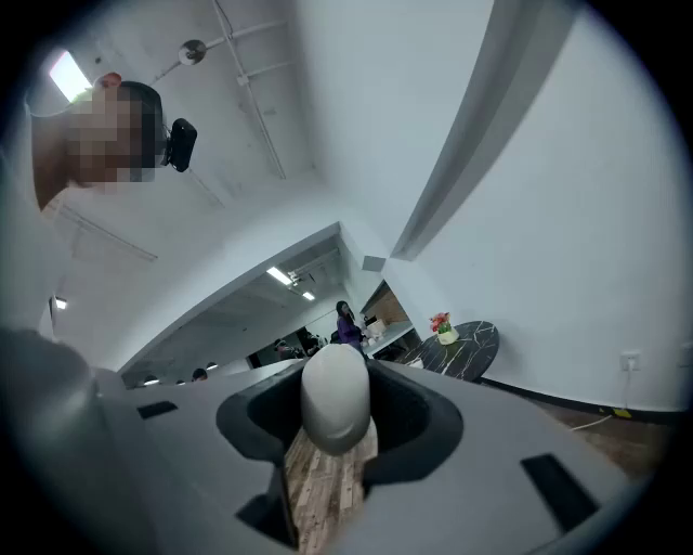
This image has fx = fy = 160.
how far away is pixel (418, 330) from the camera in this shot -> 5.1 ft.
how far away is pixel (302, 232) from the camera in this shot -> 5.5 ft.
how far away is pixel (395, 269) from the camera in this shot -> 4.7 ft.
how far away is pixel (205, 287) from the camera in this shot -> 5.1 ft.
how far away is pixel (296, 139) from the camera in this shot -> 4.9 ft.
how far away is pixel (383, 299) from the camera in this shot -> 9.8 ft.
